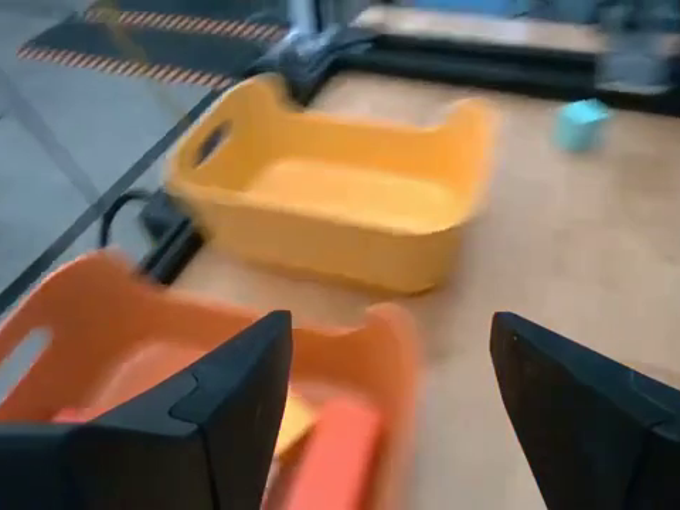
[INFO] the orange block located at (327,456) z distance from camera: 219 mm
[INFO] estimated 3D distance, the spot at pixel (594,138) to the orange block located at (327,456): 354 mm
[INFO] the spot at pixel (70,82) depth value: 2388 mm
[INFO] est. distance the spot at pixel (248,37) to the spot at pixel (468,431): 2735 mm
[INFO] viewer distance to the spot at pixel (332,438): 226 mm
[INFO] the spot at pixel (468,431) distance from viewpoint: 253 mm
